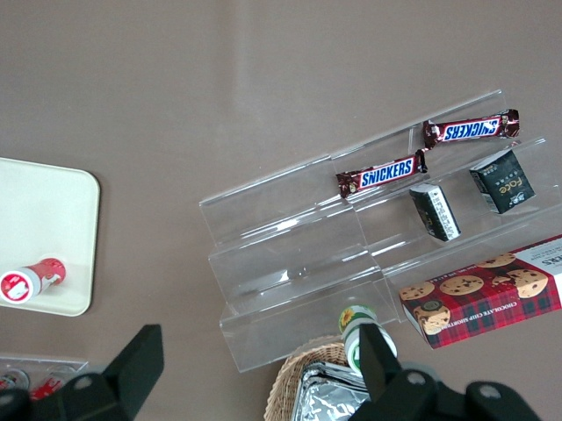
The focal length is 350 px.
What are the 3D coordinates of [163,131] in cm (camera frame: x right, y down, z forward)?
(-20.0, -12.6, 57.1)

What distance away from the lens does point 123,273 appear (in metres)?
0.60

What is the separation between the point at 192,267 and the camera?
0.60 metres

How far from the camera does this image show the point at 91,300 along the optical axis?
608 mm

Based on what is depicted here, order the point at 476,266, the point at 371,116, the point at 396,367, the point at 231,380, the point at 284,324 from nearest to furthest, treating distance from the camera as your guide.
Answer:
1. the point at 396,367
2. the point at 476,266
3. the point at 284,324
4. the point at 371,116
5. the point at 231,380

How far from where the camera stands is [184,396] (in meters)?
0.63

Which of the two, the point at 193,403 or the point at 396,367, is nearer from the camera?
the point at 396,367

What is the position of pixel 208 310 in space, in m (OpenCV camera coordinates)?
(-0.137, 0.182, 0.613)

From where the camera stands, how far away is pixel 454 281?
17.49 inches

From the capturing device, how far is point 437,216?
1.545 feet

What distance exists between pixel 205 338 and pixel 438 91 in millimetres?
574

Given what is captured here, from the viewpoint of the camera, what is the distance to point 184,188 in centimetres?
58.2

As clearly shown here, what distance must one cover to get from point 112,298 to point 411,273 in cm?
50.5

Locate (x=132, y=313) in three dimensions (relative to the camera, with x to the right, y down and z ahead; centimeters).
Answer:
(-27.0, 18.5, 61.3)

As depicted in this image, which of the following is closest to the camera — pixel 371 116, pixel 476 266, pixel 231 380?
pixel 476 266

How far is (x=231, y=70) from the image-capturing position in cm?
56.0

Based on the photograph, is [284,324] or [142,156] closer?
[284,324]

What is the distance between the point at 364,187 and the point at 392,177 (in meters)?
0.04

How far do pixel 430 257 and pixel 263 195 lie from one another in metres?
0.28

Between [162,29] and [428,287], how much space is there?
55.2 centimetres

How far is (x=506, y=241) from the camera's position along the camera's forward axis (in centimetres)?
53.8

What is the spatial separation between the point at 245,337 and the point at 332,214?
8.61 inches

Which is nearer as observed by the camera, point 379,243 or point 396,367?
point 396,367
